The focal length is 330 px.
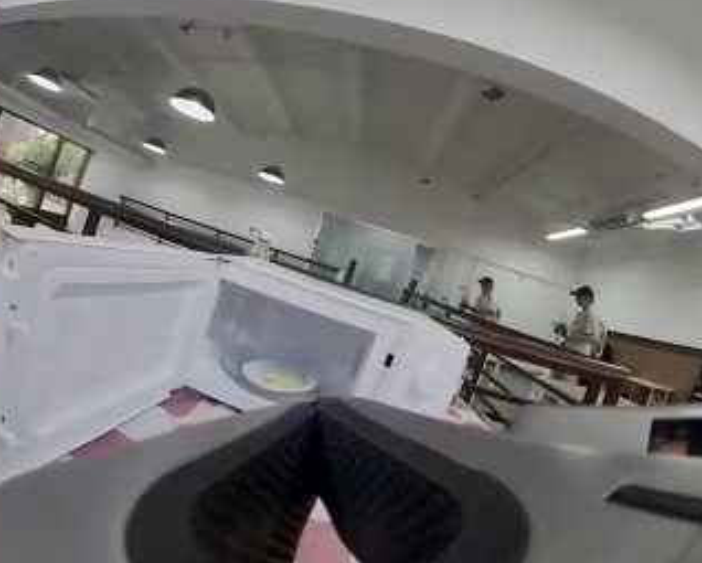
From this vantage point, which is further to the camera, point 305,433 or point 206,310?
point 206,310

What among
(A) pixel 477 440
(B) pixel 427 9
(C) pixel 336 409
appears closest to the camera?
(A) pixel 477 440

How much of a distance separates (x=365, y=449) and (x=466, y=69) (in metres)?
1.714

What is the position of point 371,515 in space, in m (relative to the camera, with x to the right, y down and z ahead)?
(0.007, 0.066, 0.086)

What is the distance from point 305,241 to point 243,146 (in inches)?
62.64

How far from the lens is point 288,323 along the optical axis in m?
0.710

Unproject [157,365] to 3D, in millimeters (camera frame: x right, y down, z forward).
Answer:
(-284, 133, 445)

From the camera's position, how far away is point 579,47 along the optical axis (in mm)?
1172

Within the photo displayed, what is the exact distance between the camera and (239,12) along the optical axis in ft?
4.212

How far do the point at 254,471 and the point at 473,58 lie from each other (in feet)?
5.512

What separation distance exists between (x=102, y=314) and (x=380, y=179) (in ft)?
14.153

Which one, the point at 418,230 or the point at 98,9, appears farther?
the point at 418,230

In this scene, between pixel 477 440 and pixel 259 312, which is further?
pixel 259 312

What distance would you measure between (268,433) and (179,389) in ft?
1.788

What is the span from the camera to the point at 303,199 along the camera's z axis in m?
4.259

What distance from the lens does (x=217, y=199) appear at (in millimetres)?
4187

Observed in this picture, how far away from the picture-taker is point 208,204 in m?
4.180

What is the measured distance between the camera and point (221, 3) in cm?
122.8

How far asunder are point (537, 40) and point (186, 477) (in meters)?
1.780

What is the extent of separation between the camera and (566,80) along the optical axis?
47.23 inches

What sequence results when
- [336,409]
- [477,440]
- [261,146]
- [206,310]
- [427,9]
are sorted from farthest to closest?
[261,146]
[427,9]
[206,310]
[336,409]
[477,440]

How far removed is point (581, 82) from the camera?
118.7 cm

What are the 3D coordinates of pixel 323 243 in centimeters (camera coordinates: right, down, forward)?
(-35.4, -49.1, 432.9)
